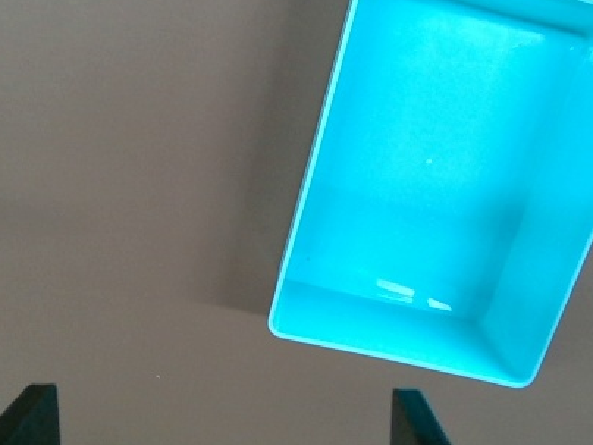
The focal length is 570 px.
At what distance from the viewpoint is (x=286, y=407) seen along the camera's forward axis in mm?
633

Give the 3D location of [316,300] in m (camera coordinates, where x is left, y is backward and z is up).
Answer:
(-0.019, -0.563, -0.075)

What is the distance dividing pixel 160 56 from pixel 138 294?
0.794ft

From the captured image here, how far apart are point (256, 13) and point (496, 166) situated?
0.891ft

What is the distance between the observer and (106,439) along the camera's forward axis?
638 millimetres

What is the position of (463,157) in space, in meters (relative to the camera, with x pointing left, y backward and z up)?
(-0.160, -0.553, 0.063)

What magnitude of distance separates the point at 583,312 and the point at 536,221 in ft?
0.45

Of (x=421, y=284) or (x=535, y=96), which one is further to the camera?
(x=421, y=284)

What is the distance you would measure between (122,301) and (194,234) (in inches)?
4.23

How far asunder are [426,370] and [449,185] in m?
0.21

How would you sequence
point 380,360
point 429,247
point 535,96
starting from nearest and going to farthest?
point 535,96 < point 429,247 < point 380,360

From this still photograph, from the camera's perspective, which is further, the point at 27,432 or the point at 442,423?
the point at 442,423

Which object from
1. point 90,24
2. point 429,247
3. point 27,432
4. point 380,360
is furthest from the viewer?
point 380,360

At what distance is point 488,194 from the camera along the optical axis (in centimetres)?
56.5

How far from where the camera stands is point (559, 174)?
52.8 cm

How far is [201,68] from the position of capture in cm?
51.8

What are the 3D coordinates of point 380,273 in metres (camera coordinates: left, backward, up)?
(-0.085, -0.587, -0.052)

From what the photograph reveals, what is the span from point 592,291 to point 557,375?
101mm

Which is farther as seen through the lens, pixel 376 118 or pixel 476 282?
pixel 476 282

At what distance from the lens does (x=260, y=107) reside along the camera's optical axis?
53.2 cm

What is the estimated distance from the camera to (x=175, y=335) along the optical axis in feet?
1.97

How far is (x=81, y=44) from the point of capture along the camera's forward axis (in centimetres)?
50.7

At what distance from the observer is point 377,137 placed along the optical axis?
21.41 inches
